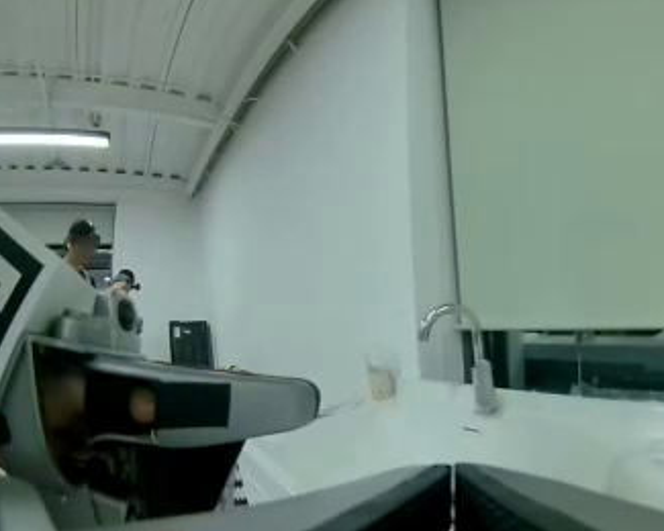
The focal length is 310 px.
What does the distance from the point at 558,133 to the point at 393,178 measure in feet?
1.718

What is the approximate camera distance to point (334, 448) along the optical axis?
62.8 centimetres

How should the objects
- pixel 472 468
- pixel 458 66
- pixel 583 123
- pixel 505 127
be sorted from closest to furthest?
pixel 472 468 → pixel 583 123 → pixel 505 127 → pixel 458 66

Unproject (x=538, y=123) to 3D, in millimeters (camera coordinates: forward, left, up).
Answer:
(726, -556, 443)

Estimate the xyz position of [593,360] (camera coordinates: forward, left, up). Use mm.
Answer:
(929, -1073, -394)

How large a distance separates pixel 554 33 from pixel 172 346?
3.370m

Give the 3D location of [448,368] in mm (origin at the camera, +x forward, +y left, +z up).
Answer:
(898, -357, -332)

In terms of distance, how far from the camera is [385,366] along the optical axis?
882 millimetres

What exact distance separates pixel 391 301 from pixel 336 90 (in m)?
0.998

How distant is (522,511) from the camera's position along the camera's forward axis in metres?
0.050

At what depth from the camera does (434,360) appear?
2.853 ft

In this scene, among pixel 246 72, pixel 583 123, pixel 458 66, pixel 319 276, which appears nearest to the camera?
pixel 583 123

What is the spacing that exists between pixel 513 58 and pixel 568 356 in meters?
1.230

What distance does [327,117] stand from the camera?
4.560 feet

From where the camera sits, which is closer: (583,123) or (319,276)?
(583,123)

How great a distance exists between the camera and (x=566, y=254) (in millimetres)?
637

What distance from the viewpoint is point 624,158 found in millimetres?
515

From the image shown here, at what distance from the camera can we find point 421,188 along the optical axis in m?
0.943

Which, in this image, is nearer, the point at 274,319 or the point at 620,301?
the point at 620,301

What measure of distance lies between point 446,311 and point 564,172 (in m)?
0.520

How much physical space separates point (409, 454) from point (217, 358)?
262.9 centimetres

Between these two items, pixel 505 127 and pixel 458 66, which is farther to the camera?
pixel 458 66

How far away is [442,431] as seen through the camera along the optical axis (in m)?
0.599
